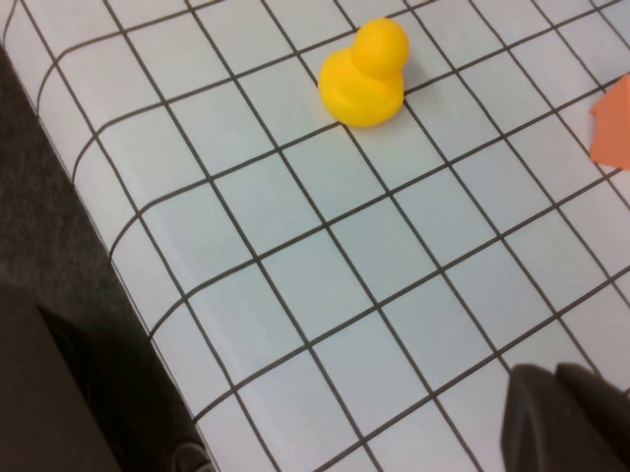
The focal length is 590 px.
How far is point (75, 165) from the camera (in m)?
0.32
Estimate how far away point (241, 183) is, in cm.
30.0
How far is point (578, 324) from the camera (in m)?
0.29
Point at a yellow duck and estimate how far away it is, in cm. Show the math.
Position in the image: (362, 74)
Edge pixels: (357, 127), (367, 23)
Size in the image = sqrt((367 - 357)**2 + (127 - 23)**2) = 104 px
Physical size ~ 5.1 cm
Depth = focal length * physical size / size in the image = 590 * 5.1 / 104 = 28.9 cm
